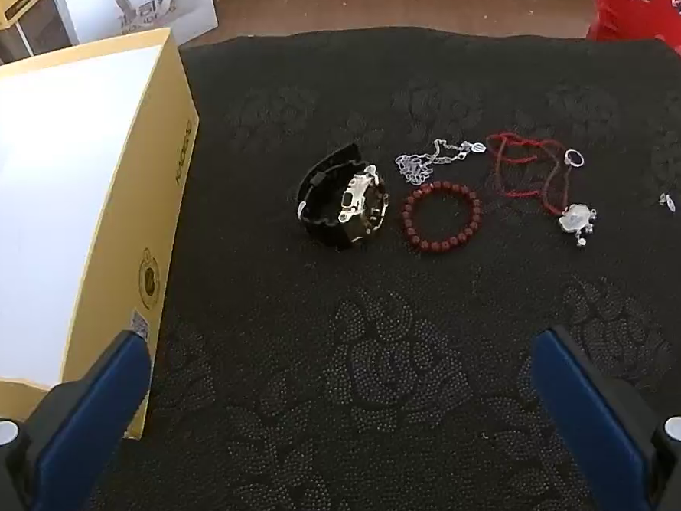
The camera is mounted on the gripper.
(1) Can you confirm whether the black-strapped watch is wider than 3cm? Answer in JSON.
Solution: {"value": true}
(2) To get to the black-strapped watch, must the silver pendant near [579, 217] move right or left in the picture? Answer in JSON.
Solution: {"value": "left"}
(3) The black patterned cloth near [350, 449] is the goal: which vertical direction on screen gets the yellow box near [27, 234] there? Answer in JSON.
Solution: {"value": "down"}
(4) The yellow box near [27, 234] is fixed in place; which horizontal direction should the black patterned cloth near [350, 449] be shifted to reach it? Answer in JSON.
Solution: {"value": "left"}
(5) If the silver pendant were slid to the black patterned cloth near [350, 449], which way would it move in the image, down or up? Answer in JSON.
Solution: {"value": "down"}
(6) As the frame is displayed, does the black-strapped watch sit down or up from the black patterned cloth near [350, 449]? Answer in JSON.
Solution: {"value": "up"}
